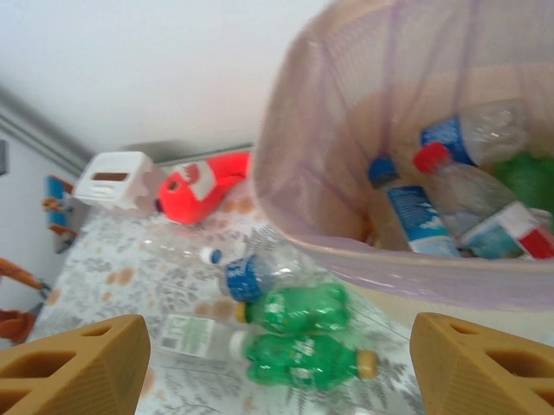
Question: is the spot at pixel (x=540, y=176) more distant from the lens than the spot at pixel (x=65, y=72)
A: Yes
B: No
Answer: B

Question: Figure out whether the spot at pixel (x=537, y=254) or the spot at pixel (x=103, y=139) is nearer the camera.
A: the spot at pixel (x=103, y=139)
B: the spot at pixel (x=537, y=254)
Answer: B

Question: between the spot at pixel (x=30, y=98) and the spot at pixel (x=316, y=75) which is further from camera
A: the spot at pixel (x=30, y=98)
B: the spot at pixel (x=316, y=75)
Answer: A

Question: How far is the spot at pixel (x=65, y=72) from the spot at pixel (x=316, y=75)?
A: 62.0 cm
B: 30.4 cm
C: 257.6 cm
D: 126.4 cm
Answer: A

